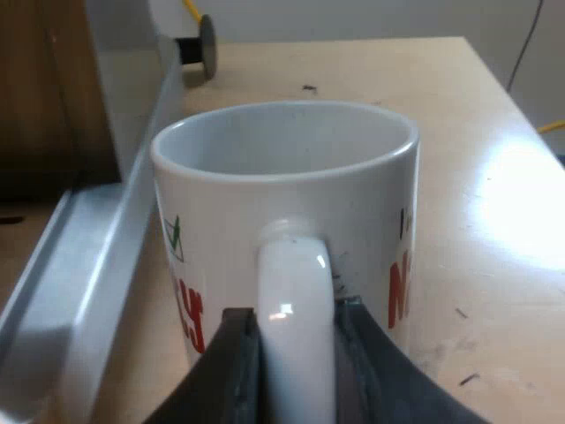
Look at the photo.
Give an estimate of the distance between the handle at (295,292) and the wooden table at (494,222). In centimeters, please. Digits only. 23.9
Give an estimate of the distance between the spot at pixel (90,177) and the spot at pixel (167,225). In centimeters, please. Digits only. 11.3
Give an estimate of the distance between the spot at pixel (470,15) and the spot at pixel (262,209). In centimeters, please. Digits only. 97.8
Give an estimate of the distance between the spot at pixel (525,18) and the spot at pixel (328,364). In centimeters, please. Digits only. 101.4
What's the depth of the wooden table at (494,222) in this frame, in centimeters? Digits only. 31.5
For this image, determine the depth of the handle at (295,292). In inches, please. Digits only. 4.2
